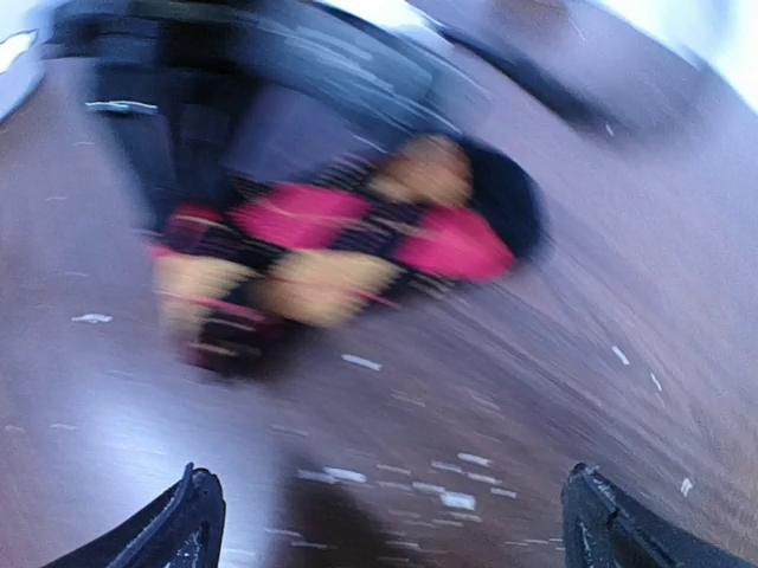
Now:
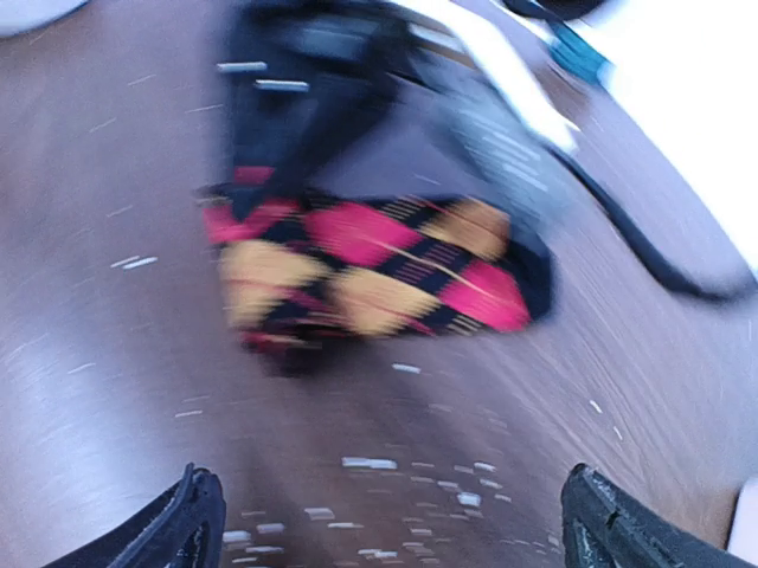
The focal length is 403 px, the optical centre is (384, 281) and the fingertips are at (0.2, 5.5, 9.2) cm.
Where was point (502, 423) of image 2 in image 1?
[494, 404]
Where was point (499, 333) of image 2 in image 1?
[476, 285]
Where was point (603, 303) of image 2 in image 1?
[610, 219]
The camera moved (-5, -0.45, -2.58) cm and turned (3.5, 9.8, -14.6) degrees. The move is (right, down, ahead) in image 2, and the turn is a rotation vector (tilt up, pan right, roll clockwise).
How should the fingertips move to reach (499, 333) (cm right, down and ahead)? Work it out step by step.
In image 1: (476, 285)
Lens distortion: small
Without the rotation = (476, 285) rotated by (-3.5, -9.8, 14.6) degrees = (399, 323)
Shift in x = 399 - 499 = -100 px
Pixels from centre = 399 - 384 = 15 px
Depth = (focal length * move right - pixels from centre * move ahead) / shift = (403 * (-5) - 15 * (-2.58)) / (-100) = (-2015 - (-38.7)) / (-100) = -1976.3 / (-100) = 19.8 cm
Right of the camera: about 5.8 cm
Down from the camera: about 2.6 cm
Offset = (right, down, depth) - fingertips = (5.8, 2.6, 19.8) - (0.2, 5.5, 9.2) = (5.6, -2.9, 10.6) cm
Is that point where the fingertips would close? no
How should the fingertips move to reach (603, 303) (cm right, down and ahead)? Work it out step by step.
In image 1: (610, 219)
Lens distortion: large, but it has little effect on this depth
Without the rotation = (610, 219) rotated by (-3.5, -9.8, 14.6) degrees = (531, 293)
Shift in x = 531 - 603 = -72 px
Pixels from centre = 531 - 384 = 147 px
Depth = (focal length * move right - pixels from centre * move ahead) / shift = (403 * (-5) - 147 * (-2.58)) / (-72) = (-2015 - (-379.26)) / (-72) = -1635.74 / (-72) = 22.7 cm
Right of the camera: about 13.7 cm
Down from the camera: about 1.4 cm
Offset = (right, down, depth) - fingertips = (13.7, 1.4, 22.7) - (0.2, 5.5, 9.2) = (13.5, -4.1, 13.5) cm
Is that point where the fingertips would close? no
